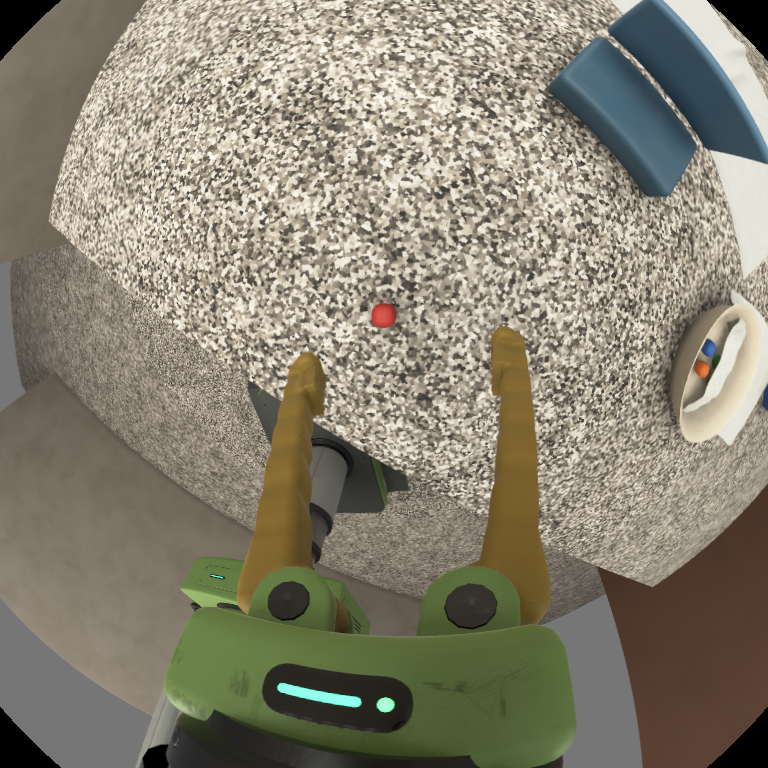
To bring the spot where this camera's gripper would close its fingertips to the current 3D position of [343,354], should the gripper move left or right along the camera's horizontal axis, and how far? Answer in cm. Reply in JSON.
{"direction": "left", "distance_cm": 5.3}

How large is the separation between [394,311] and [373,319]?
20mm

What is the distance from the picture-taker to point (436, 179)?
214mm

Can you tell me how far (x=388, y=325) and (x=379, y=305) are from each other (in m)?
0.02

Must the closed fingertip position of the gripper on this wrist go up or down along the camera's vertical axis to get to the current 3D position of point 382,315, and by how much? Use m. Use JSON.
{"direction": "up", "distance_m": 0.044}

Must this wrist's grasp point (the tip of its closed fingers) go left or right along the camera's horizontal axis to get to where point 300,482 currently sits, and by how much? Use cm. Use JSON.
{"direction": "left", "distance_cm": 3.8}

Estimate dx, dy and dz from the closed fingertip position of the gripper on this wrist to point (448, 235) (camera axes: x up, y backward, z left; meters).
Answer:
(0.114, -0.065, -0.044)

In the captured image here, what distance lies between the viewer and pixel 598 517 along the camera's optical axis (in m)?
0.40

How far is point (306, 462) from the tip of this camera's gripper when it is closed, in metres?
0.09

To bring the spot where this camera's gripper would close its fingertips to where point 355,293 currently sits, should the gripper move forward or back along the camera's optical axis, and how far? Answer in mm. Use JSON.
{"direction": "forward", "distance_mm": 97}

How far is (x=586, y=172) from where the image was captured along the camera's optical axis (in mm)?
188

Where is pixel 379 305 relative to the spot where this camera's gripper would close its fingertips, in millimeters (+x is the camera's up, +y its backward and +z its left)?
(54, -86, 16)

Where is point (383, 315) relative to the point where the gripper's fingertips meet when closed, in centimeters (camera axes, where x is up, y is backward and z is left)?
(4.4, -8.3, 1.3)

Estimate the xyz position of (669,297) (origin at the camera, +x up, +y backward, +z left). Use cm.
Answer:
(9.9, -22.6, -32.7)

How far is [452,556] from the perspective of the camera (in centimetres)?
162.9

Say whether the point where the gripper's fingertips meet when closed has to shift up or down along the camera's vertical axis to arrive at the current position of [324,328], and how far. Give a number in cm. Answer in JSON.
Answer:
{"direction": "up", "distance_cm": 3.9}

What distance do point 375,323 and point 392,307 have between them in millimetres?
21

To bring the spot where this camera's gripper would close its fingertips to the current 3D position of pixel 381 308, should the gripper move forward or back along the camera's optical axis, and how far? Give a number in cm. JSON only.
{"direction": "forward", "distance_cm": 8.3}

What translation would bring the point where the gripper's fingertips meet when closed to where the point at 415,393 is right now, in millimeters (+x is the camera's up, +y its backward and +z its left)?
(-25, -141, -20)

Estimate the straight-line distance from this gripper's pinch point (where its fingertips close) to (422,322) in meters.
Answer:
0.12
